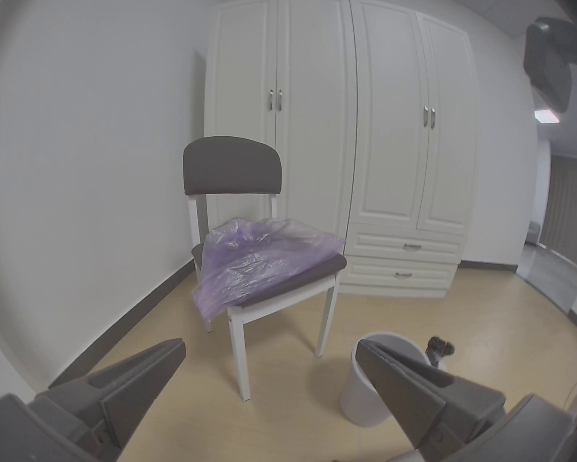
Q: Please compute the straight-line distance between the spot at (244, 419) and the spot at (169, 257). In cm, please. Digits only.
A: 94.3
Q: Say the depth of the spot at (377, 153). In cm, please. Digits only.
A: 88.6
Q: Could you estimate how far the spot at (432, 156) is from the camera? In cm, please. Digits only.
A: 85.2
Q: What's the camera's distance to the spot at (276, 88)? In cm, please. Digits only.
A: 83.9
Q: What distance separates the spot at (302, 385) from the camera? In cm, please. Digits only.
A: 53.4
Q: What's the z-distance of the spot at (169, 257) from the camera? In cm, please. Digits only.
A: 99.7
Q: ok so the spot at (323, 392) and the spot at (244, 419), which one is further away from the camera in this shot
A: spot at (323, 392)
